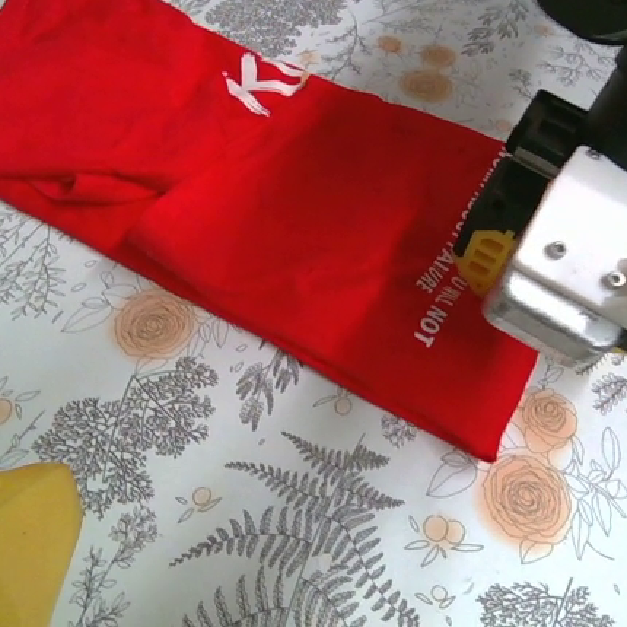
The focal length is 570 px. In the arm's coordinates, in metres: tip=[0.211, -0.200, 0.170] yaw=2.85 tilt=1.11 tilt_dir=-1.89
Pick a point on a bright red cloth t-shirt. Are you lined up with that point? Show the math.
Bright red cloth t-shirt: pixel (296, 203)
Spot straight below the gripper: (337, 614)
Gap right in the picture: about -0.026 m
Gap up in the picture: about 0.204 m
Picture right, in the arm's axes = (cos(yaw), sin(yaw)) = (cos(2.85), sin(2.85)) = (-0.958, 0.287)
Picture up, in the arm's axes = (-sin(yaw), cos(yaw)) = (-0.287, -0.958)
Move = gap right * picture right + gap up * picture up = -0.026 * (-0.958, 0.287) + 0.204 * (-0.287, -0.958) = (-0.034, -0.203) m
New position = tip + move = (0.211, -0.200) + (-0.034, -0.203) = (0.177, -0.403) m
Length of the move = sqrt((-0.034)^2 + (-0.203)^2) = 0.206 m
Lined up (within 0.02 m)? 0.206 >= 0.02, so no
